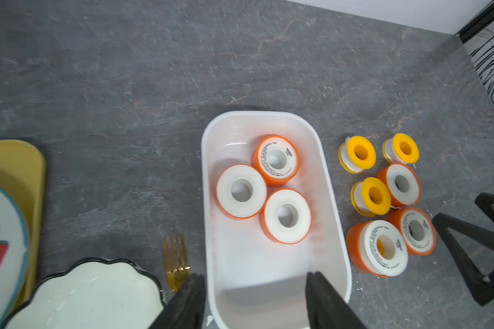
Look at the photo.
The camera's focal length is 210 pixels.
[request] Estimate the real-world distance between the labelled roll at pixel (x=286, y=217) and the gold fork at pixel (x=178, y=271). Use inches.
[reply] around 6.2 inches
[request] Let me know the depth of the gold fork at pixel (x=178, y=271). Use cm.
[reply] around 25.3 centimeters
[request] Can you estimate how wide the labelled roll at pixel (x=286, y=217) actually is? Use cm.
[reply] around 7.1 centimeters
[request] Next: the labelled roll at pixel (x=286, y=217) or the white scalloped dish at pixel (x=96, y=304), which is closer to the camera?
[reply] the white scalloped dish
